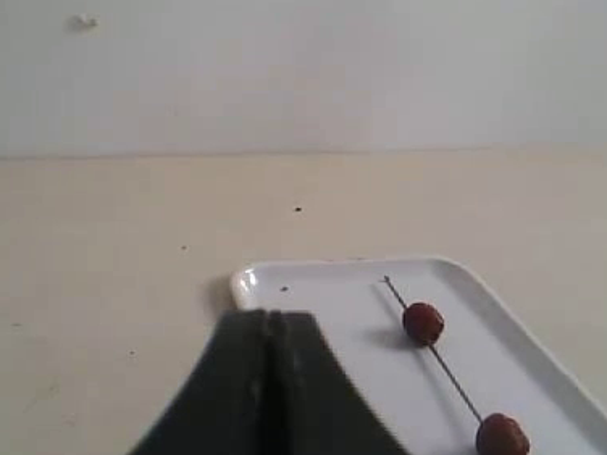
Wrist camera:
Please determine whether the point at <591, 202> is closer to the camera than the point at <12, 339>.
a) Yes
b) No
b
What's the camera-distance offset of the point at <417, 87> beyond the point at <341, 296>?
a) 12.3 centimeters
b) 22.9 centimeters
b
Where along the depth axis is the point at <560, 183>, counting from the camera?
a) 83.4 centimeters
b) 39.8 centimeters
a
